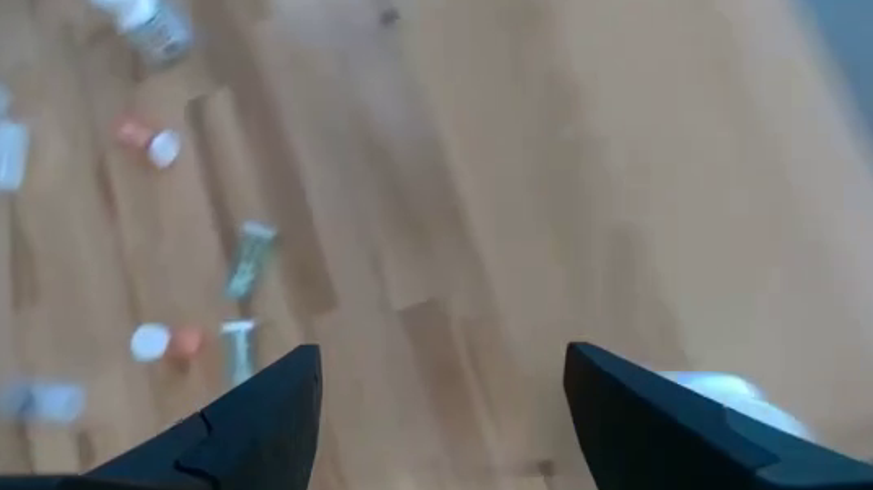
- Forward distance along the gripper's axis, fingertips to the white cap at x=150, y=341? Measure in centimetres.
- 31.1 centimetres
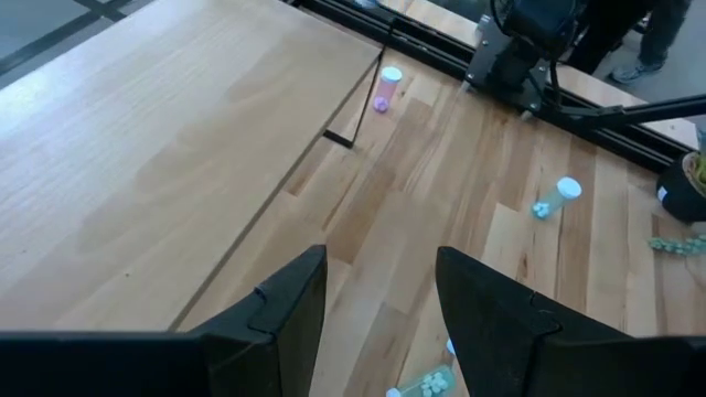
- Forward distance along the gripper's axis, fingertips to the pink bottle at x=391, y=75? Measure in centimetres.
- 39.2 centimetres
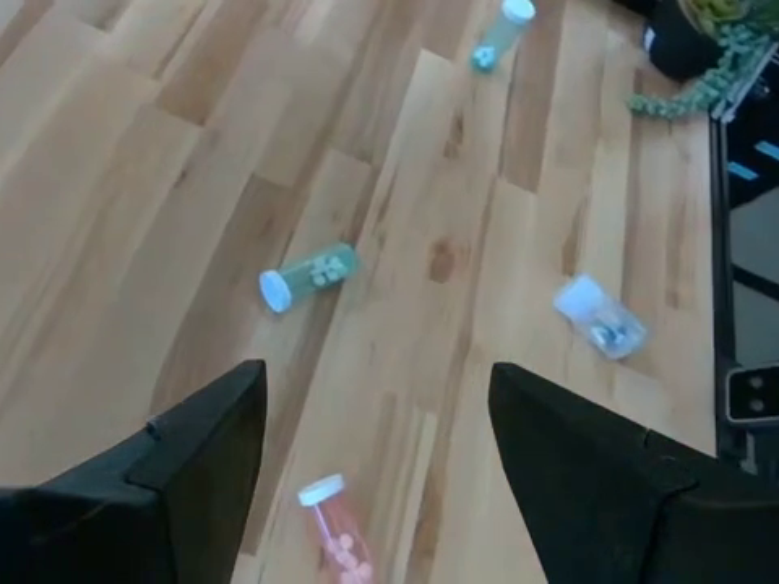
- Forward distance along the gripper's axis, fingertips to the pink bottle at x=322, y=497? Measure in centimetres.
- 13.7 centimetres
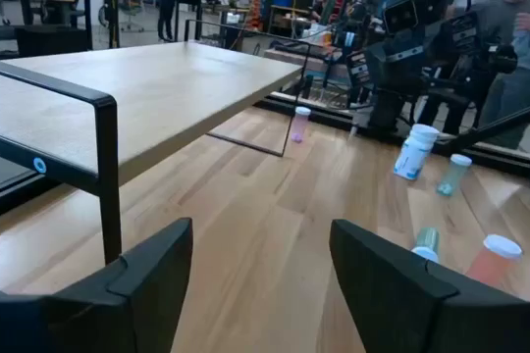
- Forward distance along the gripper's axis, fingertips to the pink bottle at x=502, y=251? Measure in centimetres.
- 14.7 centimetres
